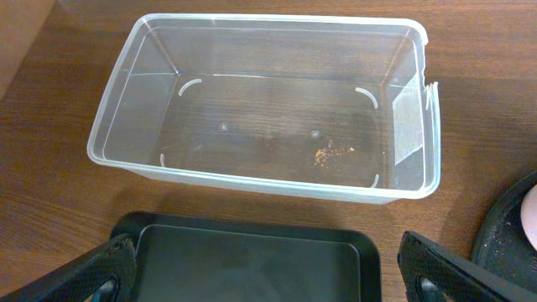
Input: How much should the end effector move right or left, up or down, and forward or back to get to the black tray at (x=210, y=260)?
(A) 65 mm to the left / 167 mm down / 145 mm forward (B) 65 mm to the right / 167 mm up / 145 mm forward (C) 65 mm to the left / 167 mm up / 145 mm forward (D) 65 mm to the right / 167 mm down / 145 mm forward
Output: A
